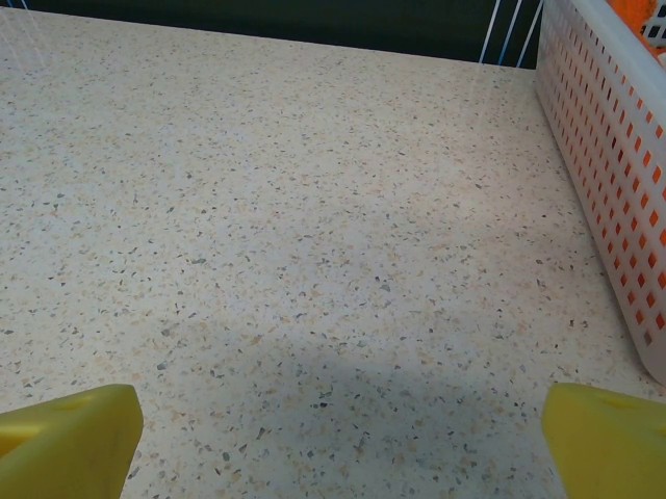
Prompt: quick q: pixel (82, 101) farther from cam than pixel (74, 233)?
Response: Yes

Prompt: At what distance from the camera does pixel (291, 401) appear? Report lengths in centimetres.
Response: 17.3 centimeters

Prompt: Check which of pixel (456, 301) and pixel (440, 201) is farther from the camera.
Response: Pixel (440, 201)

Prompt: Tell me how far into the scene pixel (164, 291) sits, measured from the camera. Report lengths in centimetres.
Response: 20.7 centimeters

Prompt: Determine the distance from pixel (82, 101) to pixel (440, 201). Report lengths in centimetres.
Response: 28.7 centimeters

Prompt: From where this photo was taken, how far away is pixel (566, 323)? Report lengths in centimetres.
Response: 20.2 centimeters

